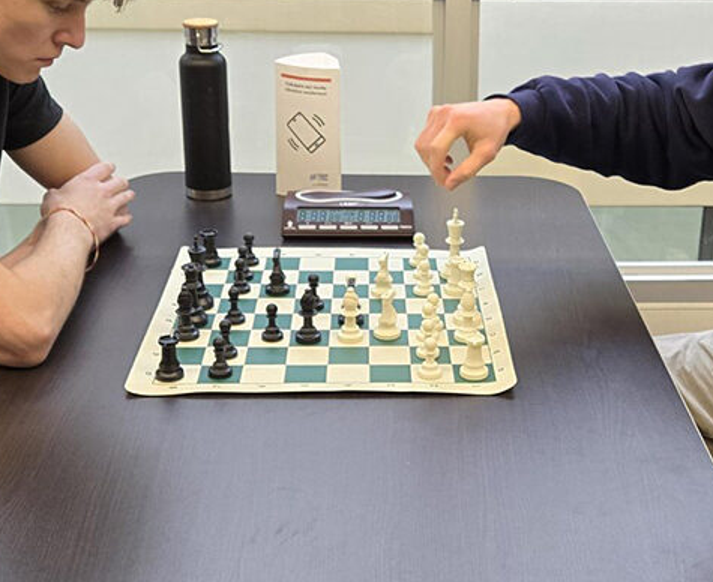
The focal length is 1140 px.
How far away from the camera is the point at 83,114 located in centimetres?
284

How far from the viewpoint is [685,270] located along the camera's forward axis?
109 inches

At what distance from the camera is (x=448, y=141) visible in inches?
63.6

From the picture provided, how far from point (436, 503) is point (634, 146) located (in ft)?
3.07

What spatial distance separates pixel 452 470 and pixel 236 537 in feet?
0.71

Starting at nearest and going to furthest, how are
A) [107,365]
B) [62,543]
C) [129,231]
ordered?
1. [62,543]
2. [107,365]
3. [129,231]

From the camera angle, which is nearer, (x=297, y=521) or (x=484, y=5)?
(x=297, y=521)

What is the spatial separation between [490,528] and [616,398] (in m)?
0.29

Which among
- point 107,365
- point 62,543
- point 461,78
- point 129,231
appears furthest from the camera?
point 461,78

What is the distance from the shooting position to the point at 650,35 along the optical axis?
2.67m

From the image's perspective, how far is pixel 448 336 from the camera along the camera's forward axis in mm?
1345

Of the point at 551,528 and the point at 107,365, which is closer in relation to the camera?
the point at 551,528

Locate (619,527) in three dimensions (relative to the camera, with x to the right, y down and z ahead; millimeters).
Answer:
(230, 206, 993)

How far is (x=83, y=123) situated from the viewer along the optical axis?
286 cm

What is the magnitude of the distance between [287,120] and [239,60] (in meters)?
1.02

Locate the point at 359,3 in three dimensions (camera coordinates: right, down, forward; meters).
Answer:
(0.01, -0.66, 2.58)

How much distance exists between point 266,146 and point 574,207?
1.23 metres

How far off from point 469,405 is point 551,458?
0.43 feet

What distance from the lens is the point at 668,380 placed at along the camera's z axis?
49.2 inches

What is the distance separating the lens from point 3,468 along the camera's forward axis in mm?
1096

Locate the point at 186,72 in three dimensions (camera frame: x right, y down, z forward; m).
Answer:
(-0.26, -0.34, 1.77)

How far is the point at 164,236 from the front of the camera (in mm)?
1691

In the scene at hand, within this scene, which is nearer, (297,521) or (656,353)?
(297,521)
